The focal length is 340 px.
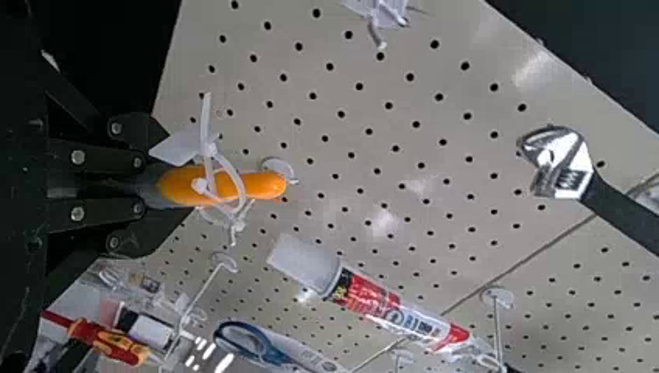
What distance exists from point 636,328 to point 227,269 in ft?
1.58

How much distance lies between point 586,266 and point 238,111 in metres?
0.38

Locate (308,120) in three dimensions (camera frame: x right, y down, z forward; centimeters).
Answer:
(-1.9, -5.8, 30.2)

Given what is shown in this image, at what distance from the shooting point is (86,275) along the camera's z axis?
13.59 inches

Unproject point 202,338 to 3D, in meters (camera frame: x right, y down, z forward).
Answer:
(-0.208, 0.250, 0.547)

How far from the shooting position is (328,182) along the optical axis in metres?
0.34

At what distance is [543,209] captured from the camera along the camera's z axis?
0.31m

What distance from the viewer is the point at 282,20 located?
26.0 cm

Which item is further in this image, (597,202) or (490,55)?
(490,55)

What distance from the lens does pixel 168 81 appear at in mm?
306

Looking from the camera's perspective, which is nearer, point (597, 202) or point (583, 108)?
point (597, 202)

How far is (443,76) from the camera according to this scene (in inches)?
10.30

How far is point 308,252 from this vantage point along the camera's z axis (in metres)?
0.27

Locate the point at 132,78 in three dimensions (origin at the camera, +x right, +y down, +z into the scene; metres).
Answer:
(-0.194, -0.105, 0.329)

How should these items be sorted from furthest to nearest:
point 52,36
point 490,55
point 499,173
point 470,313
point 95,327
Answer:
point 95,327 > point 470,313 > point 52,36 > point 499,173 > point 490,55

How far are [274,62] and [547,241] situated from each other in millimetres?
310

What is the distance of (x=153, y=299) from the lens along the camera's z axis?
36.5 centimetres

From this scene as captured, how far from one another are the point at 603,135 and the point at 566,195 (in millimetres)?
109

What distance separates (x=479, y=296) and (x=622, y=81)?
0.25 meters

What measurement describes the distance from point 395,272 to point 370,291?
12.3cm

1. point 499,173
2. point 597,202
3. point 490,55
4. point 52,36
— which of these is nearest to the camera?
point 597,202

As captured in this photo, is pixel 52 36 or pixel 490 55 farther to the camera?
pixel 52 36

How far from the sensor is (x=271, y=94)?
0.966ft
